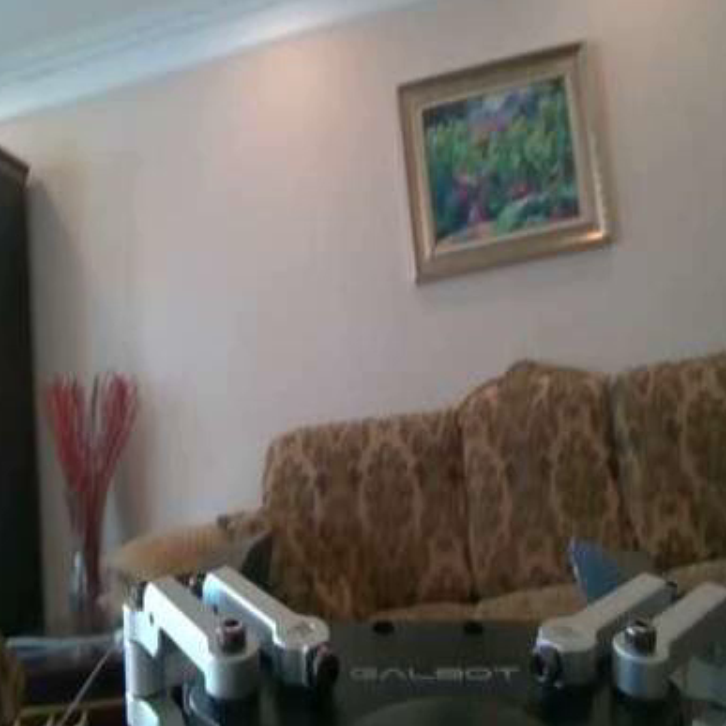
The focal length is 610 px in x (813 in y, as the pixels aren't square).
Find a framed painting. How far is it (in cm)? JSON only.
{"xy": [503, 171], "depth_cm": 255.6}
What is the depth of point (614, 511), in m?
2.018
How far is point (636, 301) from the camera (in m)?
2.415
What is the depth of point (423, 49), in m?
2.664
